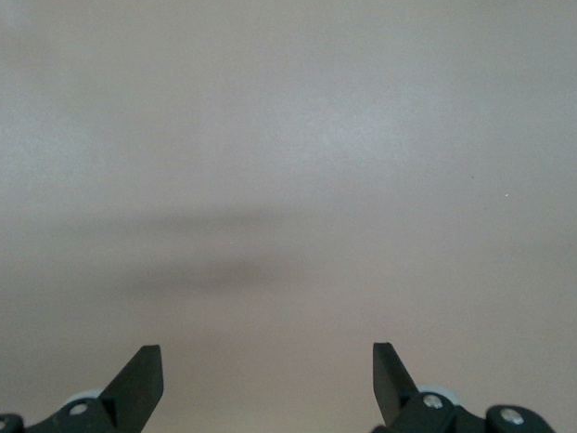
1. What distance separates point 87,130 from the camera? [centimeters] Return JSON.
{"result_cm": 57.6}
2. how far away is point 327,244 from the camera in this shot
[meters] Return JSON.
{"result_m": 0.600}
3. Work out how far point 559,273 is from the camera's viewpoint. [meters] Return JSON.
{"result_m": 0.604}
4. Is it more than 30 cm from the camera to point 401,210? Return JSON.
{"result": true}
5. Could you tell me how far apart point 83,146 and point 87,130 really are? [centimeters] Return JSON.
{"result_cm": 2.7}
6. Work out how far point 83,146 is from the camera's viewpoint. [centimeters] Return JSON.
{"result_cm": 58.0}
